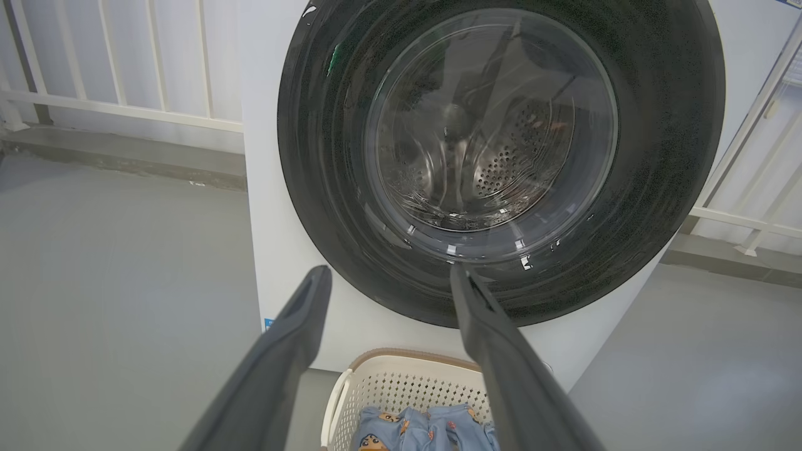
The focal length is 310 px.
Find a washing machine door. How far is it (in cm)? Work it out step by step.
Position in the image: (325, 157)
Opposite edges: (281, 163), (710, 163)
Apparent span = 710 − 281 = 429 px
True span ≈ 44.1 cm
Distance from the camera = focal length × true span / apparent span = 310 × 44.1 / 429 = 31.9 cm
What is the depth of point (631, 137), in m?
0.31
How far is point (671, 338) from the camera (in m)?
0.77
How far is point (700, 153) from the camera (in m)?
0.29
